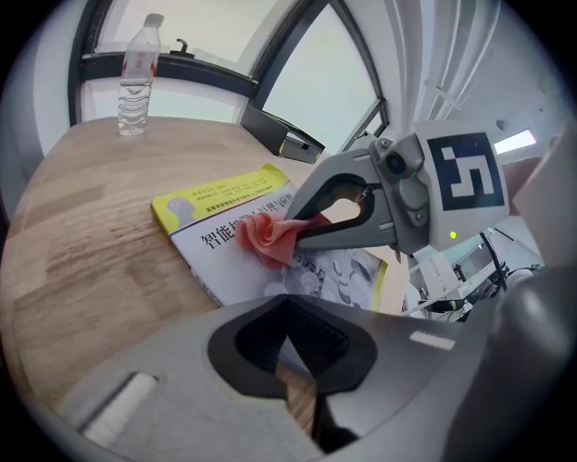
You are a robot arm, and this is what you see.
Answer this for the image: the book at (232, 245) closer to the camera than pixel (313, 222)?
yes

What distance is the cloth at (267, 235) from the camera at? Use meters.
0.121 m

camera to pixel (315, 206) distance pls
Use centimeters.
13.9 cm

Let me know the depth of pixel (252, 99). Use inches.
23.9 in

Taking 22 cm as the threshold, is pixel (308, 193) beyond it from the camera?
no

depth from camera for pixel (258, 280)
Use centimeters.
11.2 cm

